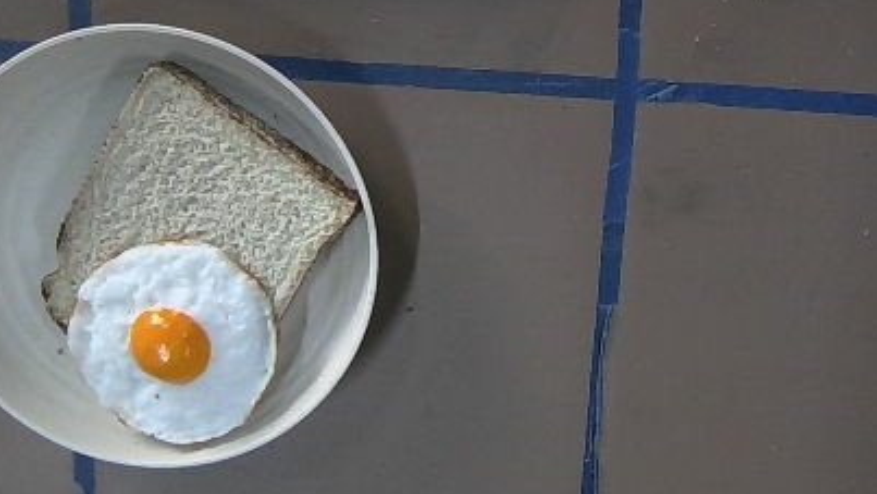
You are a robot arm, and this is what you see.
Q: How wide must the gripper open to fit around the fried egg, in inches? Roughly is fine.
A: 4
